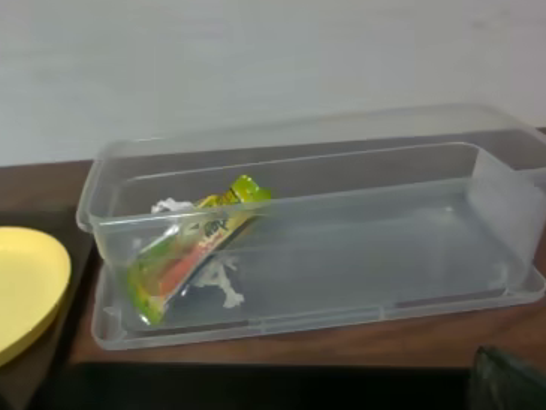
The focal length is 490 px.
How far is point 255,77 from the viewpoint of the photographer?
0.57 meters

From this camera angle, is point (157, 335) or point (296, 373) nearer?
point (296, 373)

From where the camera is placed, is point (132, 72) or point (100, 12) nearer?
point (100, 12)

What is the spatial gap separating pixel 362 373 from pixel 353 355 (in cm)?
6.0

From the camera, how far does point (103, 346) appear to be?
32.0 cm

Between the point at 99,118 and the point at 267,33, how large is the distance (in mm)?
224

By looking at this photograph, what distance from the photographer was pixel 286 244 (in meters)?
0.38

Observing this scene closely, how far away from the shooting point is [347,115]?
23.55 inches

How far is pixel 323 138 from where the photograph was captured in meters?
0.58

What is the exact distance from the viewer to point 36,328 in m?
0.32

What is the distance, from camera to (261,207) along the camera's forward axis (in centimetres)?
30.6

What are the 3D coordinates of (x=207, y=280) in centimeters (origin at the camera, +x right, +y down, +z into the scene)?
(-4.9, 5.5, 35.2)

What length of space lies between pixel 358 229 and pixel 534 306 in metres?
0.14

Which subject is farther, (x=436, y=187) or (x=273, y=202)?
(x=436, y=187)

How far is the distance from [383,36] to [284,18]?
0.372 ft

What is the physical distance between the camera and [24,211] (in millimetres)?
480

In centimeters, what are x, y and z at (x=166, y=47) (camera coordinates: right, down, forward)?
(-12.1, -17.9, 54.5)

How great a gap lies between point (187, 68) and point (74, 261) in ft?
0.89

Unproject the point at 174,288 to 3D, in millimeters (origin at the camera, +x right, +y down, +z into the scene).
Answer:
(-70, 59, 339)

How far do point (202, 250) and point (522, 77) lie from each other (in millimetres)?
470

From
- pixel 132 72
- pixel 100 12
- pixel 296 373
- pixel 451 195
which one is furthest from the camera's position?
pixel 132 72

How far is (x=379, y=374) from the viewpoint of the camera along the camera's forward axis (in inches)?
10.12

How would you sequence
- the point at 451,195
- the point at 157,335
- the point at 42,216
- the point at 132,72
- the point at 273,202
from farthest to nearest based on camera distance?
the point at 132,72 → the point at 42,216 → the point at 451,195 → the point at 157,335 → the point at 273,202
